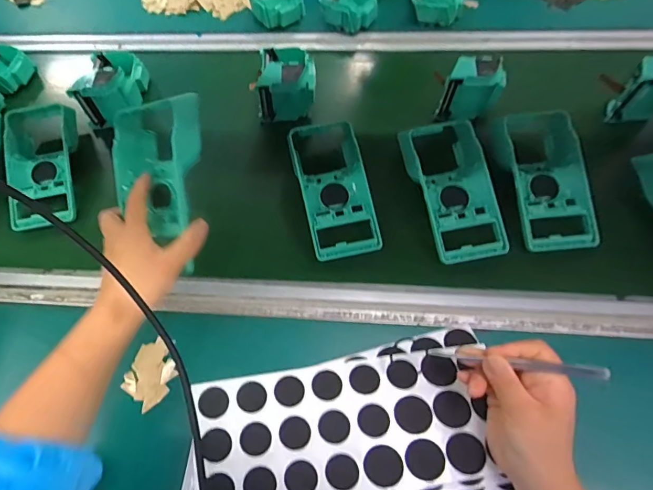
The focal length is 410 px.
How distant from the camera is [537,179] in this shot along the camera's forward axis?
0.535 meters

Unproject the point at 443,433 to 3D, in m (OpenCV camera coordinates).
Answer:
(0.106, 0.174, 0.388)

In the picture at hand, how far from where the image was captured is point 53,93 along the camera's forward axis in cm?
62.6

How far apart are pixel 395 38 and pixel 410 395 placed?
0.558m

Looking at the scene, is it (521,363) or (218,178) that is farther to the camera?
(218,178)

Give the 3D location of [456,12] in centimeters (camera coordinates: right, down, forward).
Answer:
(20.2, -36.8, 67.3)

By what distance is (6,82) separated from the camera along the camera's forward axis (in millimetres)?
599

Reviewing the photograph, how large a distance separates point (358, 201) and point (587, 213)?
0.875ft

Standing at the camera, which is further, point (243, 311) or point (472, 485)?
point (243, 311)

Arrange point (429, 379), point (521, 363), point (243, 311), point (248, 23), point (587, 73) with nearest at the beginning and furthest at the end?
point (521, 363), point (429, 379), point (243, 311), point (587, 73), point (248, 23)

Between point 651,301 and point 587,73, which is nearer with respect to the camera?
point 651,301

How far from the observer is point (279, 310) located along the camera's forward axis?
45.7 centimetres

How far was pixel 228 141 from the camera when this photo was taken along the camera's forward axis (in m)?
0.581

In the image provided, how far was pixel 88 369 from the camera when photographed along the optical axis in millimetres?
321

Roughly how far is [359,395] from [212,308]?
18.5 cm

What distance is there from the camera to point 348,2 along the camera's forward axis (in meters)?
0.671

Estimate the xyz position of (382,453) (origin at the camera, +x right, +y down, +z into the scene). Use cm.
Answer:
(4.9, 18.9, 37.6)

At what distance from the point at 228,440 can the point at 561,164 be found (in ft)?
1.683

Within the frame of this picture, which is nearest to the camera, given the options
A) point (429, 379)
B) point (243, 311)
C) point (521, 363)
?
point (521, 363)

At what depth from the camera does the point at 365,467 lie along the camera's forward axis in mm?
370

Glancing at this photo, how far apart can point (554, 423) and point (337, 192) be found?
1.055 feet

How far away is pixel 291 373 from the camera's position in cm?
40.9

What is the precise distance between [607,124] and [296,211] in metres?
0.451
